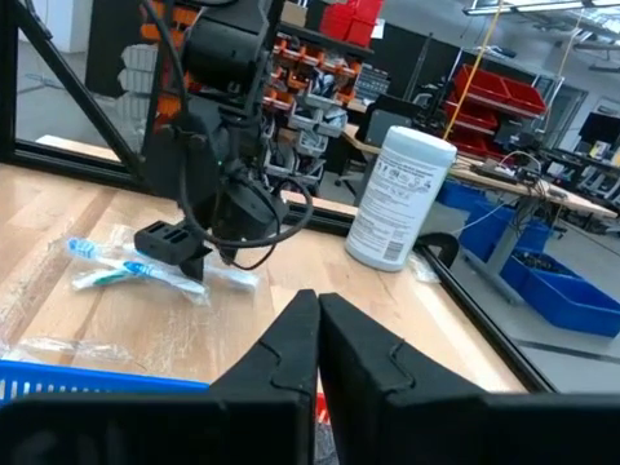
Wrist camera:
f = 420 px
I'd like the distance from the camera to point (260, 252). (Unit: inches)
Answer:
24.0
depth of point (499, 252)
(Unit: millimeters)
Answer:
3040
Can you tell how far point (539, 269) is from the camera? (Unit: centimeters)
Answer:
315.8
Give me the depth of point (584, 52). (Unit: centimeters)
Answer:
484.7
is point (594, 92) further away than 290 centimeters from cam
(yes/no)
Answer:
Yes
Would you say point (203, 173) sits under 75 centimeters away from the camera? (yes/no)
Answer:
Yes
